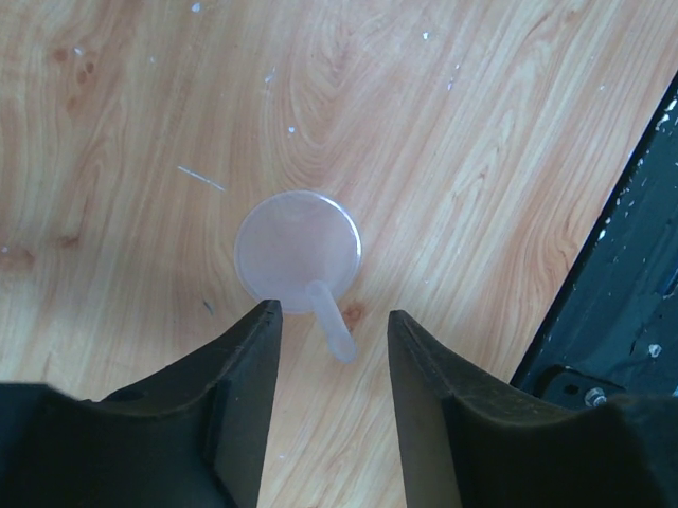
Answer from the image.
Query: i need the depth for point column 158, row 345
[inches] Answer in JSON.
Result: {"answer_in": 9.0}
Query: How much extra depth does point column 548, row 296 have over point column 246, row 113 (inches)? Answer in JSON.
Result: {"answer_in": 2.6}
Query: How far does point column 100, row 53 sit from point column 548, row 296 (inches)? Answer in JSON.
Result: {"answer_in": 10.3}
